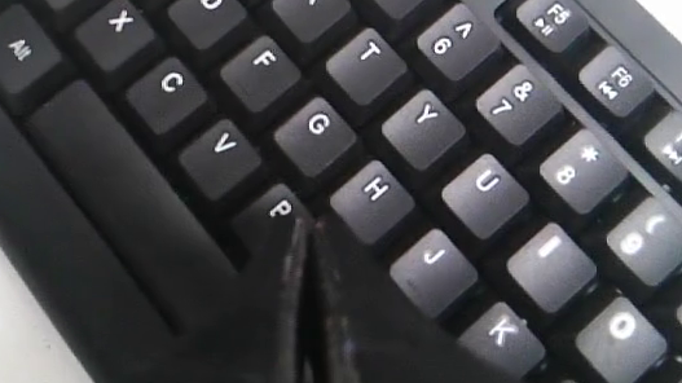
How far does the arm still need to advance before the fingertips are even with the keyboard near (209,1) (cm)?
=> 4.7
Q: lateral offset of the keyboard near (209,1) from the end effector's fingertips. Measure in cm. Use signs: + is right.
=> -2.2
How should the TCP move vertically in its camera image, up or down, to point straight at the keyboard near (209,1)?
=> up
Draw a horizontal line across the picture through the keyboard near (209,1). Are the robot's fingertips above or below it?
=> below
